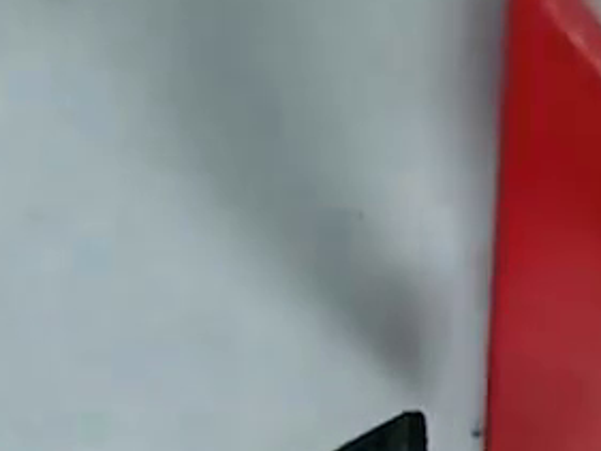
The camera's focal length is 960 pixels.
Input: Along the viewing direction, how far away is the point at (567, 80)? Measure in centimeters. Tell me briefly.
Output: The point at (567, 80) has a depth from the camera of 9.7 centimeters.
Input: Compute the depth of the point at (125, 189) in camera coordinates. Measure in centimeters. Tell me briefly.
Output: The distance between the lens and the point at (125, 189) is 13.7 centimeters.
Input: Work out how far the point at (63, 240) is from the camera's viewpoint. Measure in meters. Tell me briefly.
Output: The range from the camera to the point at (63, 240) is 0.146 meters.
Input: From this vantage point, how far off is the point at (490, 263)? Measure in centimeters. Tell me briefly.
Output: The point at (490, 263) sits 12.0 centimeters from the camera.
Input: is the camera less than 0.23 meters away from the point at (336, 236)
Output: yes
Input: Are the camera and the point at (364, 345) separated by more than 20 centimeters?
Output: no
